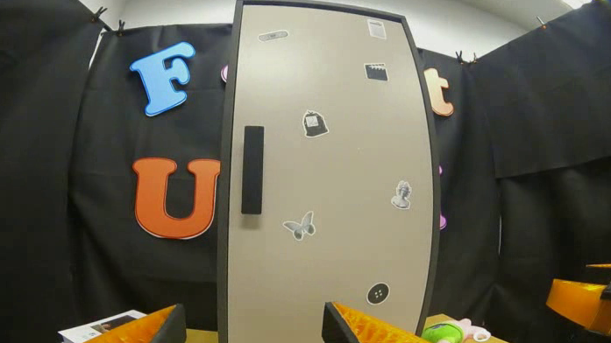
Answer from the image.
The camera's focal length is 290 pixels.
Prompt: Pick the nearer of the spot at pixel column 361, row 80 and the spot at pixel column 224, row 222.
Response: the spot at pixel column 224, row 222

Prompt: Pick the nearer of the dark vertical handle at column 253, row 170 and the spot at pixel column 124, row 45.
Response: the dark vertical handle at column 253, row 170

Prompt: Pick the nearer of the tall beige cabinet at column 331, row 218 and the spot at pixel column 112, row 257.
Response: the tall beige cabinet at column 331, row 218

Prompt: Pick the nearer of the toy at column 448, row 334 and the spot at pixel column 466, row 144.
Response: the toy at column 448, row 334

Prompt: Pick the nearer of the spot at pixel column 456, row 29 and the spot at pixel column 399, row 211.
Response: the spot at pixel column 399, row 211

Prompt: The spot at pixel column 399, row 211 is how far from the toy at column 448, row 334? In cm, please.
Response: 39.0 centimeters

